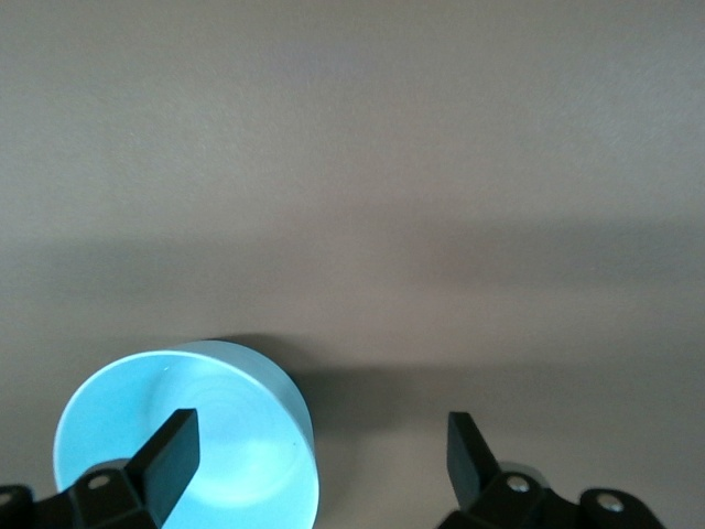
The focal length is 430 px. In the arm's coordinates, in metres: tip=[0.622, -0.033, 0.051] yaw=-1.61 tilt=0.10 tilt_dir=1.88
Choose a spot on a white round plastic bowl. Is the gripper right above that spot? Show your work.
White round plastic bowl: at (256, 479)
Where the gripper would land: (342, 368)
Error right in the picture: about -0.048 m
Error up in the picture: about -0.062 m
Picture right, in the arm's axes = (cos(yaw), sin(yaw)) = (cos(-1.61), sin(-1.61)) = (-0.039, -0.999)
Picture up, in the arm's axes = (-sin(yaw), cos(yaw)) = (0.999, -0.039)
Move = error right * picture right + error up * picture up = -0.048 * (-0.039, -0.999) + (-0.062) * (0.999, -0.039) = (-0.060, 0.050) m
Target = tip + move = (0.622, -0.033) + (-0.060, 0.050) = (0.562, 0.017) m
Length of the move = sqrt((-0.060)^2 + 0.050^2) = 0.078 m
Lined up (within 0.02 m)? 0.078 >= 0.02, so no
